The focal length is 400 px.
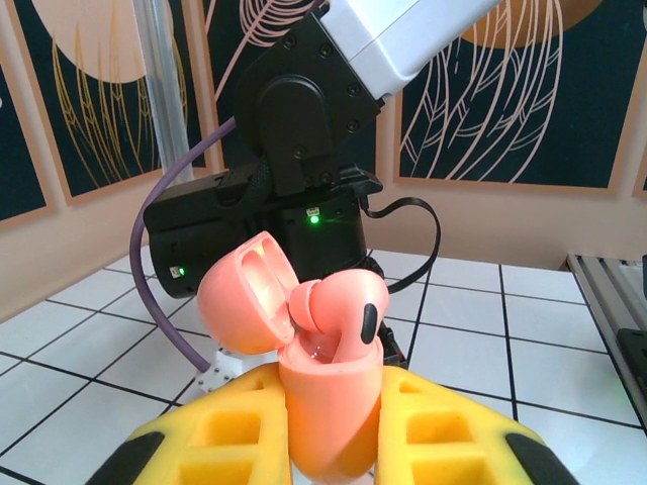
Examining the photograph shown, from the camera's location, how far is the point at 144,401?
0.376 meters

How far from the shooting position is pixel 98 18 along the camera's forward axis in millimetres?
635

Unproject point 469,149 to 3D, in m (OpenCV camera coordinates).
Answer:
(0.234, -0.152, 0.630)

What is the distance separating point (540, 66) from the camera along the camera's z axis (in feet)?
1.826

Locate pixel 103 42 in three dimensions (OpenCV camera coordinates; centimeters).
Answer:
(-35.8, -33.1, 64.9)

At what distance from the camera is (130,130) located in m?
0.721

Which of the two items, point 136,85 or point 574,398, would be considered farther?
point 136,85

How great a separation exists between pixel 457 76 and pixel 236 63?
38.1 centimetres

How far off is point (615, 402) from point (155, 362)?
44.9cm

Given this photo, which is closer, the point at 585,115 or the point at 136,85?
the point at 585,115

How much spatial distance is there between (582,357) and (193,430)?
46.3cm

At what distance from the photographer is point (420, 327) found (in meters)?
0.472

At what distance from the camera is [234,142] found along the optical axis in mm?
773

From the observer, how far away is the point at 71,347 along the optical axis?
454 millimetres

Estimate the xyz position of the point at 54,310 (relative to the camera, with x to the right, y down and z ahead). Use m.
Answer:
(-0.357, 0.088, 0.528)

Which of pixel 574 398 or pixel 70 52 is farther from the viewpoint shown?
pixel 70 52

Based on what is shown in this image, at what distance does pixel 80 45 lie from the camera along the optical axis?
24.11 inches

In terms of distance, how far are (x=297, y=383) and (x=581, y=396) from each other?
0.396 m

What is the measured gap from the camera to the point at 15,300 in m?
0.560

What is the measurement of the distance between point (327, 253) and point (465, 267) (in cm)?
43.1

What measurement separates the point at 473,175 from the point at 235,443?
0.643 meters

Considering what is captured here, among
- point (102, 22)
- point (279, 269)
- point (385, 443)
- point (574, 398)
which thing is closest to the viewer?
point (385, 443)

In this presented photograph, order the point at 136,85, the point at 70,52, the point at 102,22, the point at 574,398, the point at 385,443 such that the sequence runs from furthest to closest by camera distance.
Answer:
the point at 136,85, the point at 102,22, the point at 70,52, the point at 574,398, the point at 385,443
